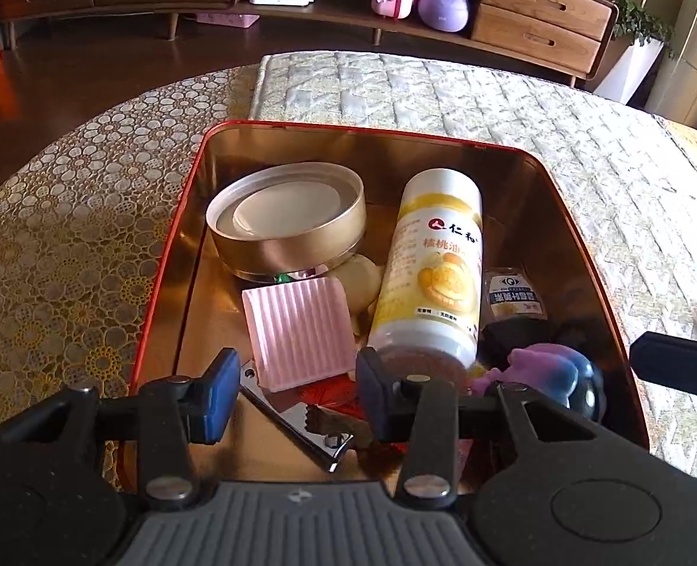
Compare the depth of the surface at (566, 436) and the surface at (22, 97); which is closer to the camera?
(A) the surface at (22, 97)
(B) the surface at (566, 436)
(B)
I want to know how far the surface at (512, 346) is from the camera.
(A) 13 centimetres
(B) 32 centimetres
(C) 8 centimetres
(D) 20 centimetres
(D)
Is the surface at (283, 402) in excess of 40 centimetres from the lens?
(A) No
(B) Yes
(A)
